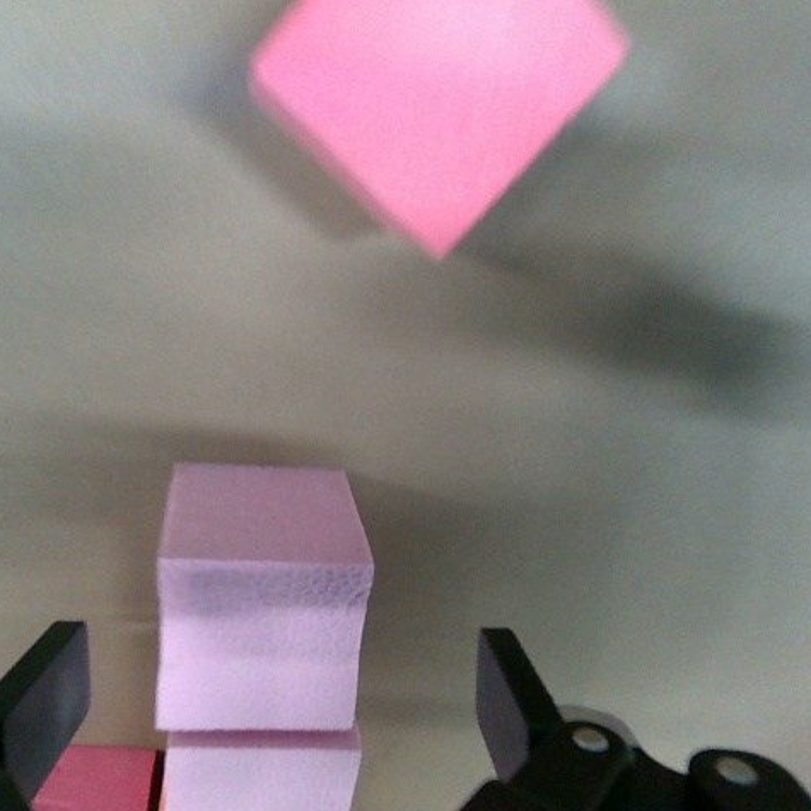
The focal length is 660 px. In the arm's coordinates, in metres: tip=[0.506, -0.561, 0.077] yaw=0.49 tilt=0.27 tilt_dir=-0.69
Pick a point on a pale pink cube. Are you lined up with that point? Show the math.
Pale pink cube: pixel (265, 593)
Spot straight below the gripper: (281, 617)
Offset right in the image: about -0.004 m
Offset up in the image: about 0.008 m
Image right, in the arm's axes = (cos(yaw), sin(yaw)) = (cos(0.49), sin(0.49)) = (0.882, 0.471)
Image up, in the arm's axes = (-sin(yaw), cos(yaw)) = (-0.471, 0.882)
Move = offset right * image right + offset up * image up = -0.004 * (0.882, 0.471) + 0.008 * (-0.471, 0.882) = (-0.007, 0.005) m
Target = tip + move = (0.506, -0.561) + (-0.007, 0.005) = (0.499, -0.556) m
Length of the move = sqrt((-0.007)^2 + 0.005^2) = 0.009 m
Lined up (within 0.02 m)? 0.009 < 0.02, so yes
